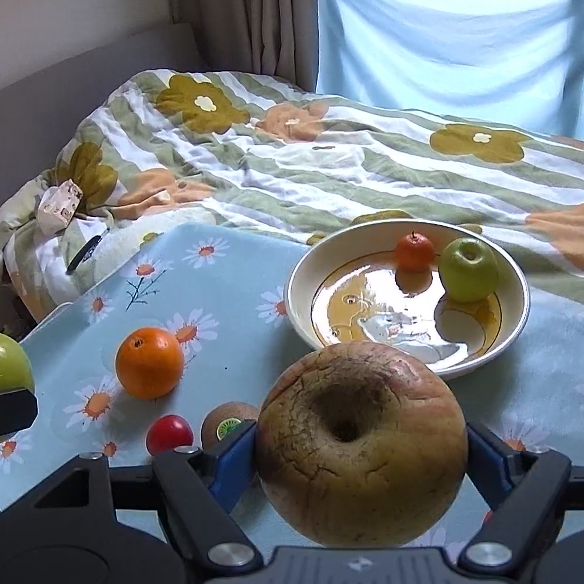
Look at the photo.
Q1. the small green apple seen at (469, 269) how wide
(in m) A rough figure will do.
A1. 0.05 m

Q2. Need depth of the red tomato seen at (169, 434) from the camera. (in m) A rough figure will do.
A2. 0.27 m

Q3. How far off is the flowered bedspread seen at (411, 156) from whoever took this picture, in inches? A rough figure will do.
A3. 40 in

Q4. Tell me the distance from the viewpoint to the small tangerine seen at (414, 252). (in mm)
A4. 390 mm

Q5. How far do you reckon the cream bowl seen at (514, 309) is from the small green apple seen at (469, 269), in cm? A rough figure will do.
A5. 5 cm

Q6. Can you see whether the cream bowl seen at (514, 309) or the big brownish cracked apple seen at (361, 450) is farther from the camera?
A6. the cream bowl

